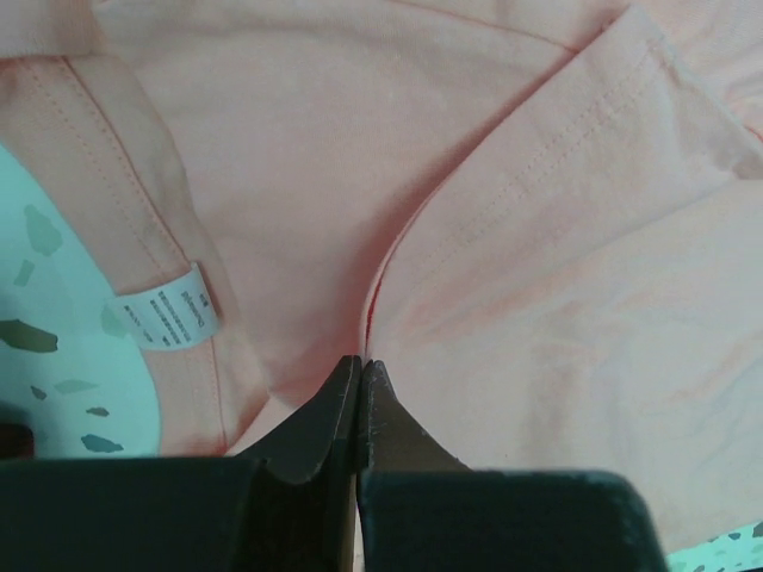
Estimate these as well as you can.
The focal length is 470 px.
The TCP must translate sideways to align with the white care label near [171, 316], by 67 mm to the left.
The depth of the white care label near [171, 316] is 161 mm.
